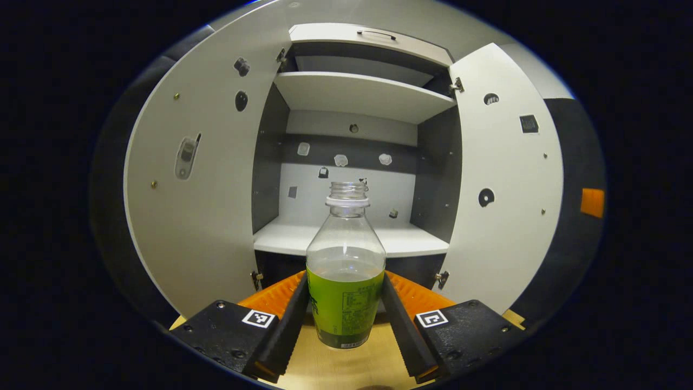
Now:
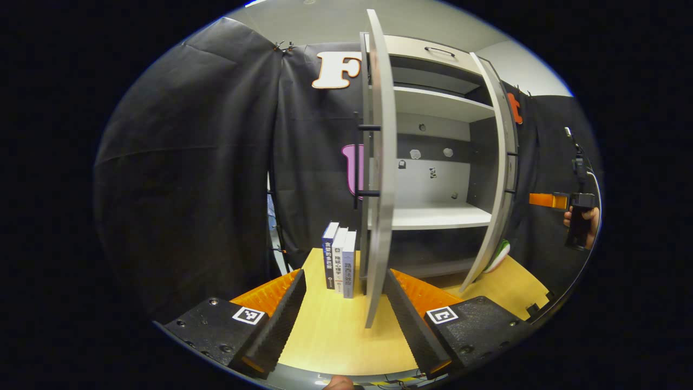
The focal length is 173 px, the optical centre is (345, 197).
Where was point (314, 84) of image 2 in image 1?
hidden
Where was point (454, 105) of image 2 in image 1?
[390, 96]
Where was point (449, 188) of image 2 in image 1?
[385, 204]
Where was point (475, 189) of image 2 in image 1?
[419, 206]
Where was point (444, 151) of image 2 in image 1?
[380, 157]
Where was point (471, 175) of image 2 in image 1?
[416, 188]
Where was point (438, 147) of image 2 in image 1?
[372, 152]
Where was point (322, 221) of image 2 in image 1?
hidden
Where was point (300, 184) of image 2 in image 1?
hidden
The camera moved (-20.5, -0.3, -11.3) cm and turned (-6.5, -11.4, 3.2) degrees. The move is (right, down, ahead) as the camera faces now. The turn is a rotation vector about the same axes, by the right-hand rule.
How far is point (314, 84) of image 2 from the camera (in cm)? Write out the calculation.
In image 1: hidden, so can't triangulate
Estimated depth ~ 64.1 cm
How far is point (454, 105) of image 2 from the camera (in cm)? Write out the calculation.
In image 1: (390, 96)
Lens distortion: too large to triangulate
Estimated depth ~ 43.7 cm
